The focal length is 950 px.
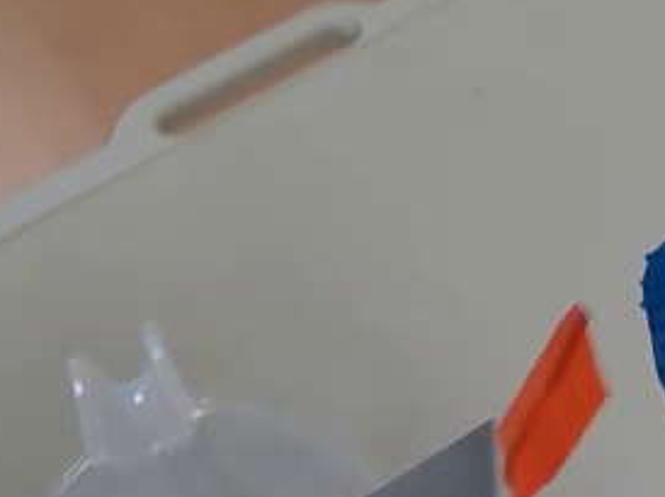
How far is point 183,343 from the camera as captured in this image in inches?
13.92

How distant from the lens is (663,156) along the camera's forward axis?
374 millimetres

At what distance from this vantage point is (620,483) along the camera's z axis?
0.306 metres

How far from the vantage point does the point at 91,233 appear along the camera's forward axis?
1.261ft

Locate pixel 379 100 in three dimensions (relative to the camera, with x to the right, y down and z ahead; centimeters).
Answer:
(2.0, -6.3, 40.7)

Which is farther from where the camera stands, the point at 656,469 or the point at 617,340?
the point at 617,340

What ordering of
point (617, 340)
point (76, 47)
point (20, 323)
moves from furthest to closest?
point (76, 47)
point (20, 323)
point (617, 340)

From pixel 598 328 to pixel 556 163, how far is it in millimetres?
75

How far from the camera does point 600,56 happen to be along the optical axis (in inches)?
16.02

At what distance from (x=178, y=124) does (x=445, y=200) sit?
13.0cm

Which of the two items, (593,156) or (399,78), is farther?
(399,78)

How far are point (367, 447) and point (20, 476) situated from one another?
4.76 inches

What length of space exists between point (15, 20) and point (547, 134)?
0.554 meters

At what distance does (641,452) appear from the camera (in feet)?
1.018

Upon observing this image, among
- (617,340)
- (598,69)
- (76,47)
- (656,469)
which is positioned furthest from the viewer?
(76,47)

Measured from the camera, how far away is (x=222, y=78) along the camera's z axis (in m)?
0.433

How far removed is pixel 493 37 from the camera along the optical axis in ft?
1.376

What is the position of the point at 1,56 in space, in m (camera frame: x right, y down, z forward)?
(-0.268, -0.156, 0.770)

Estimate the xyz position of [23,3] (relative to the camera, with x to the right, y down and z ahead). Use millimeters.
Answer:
(-261, -207, 802)

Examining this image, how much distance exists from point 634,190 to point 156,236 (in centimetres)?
18.9

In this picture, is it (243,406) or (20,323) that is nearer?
(243,406)

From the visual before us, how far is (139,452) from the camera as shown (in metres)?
0.247

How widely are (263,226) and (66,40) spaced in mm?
466
